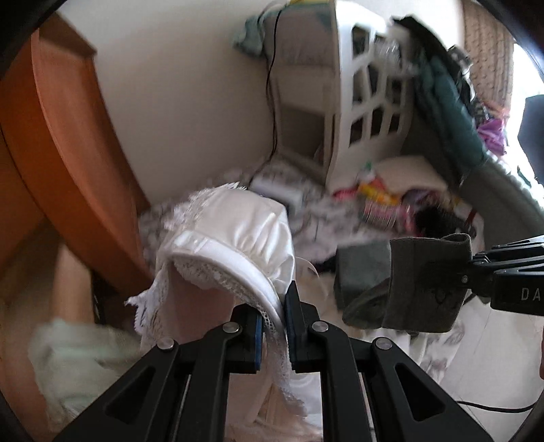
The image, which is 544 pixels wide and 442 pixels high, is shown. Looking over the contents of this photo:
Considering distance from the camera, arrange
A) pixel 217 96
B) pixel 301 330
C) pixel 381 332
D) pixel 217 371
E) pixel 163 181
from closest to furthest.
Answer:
pixel 217 371, pixel 301 330, pixel 381 332, pixel 217 96, pixel 163 181

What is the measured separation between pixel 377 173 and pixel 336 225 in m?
0.209

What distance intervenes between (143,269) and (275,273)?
0.190 meters

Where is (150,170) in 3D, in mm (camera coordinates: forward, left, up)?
(473, 325, 172)

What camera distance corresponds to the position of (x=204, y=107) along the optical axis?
1.473ft

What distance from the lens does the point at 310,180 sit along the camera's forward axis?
0.533 m

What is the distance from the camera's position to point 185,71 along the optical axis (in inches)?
14.04

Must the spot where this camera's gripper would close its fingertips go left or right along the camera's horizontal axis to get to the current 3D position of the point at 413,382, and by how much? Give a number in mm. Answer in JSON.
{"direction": "right", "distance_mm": 47}

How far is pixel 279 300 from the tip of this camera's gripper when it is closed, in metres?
0.033

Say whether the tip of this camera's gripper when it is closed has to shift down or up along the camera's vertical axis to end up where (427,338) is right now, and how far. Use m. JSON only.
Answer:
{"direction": "down", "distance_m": 0.145}

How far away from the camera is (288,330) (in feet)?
0.263

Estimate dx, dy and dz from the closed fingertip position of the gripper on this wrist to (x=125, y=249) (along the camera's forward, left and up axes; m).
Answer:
(0.052, 0.155, 0.019)

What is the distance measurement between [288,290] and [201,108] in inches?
20.72

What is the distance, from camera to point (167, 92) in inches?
14.58

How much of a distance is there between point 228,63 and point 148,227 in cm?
47.0

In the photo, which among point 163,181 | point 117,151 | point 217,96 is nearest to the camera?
point 117,151

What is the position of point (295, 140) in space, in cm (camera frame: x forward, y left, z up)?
(64.8, -7.7, 31.1)

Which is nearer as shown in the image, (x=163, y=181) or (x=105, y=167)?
(x=105, y=167)

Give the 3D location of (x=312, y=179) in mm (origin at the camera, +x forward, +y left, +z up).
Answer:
(535, -107, 146)

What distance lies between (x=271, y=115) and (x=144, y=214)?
18.36 inches

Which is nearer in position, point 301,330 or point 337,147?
point 301,330

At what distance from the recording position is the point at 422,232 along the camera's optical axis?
1.268 ft

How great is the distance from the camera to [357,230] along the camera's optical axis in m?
0.417

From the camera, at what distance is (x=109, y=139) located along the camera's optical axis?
1.094 feet

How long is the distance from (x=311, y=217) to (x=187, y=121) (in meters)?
0.393

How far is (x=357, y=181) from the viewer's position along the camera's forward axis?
0.498 meters

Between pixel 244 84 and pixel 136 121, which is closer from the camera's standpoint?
pixel 136 121
